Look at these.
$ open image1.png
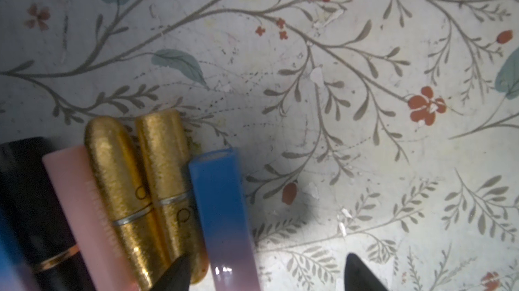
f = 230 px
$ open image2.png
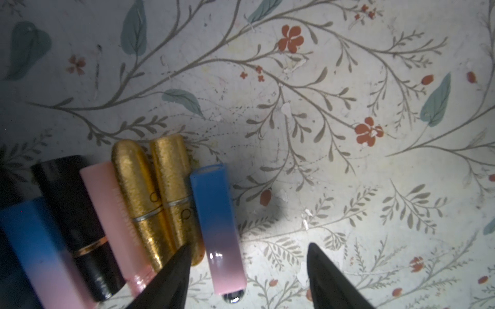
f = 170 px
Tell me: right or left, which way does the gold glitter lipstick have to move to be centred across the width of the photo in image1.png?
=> right
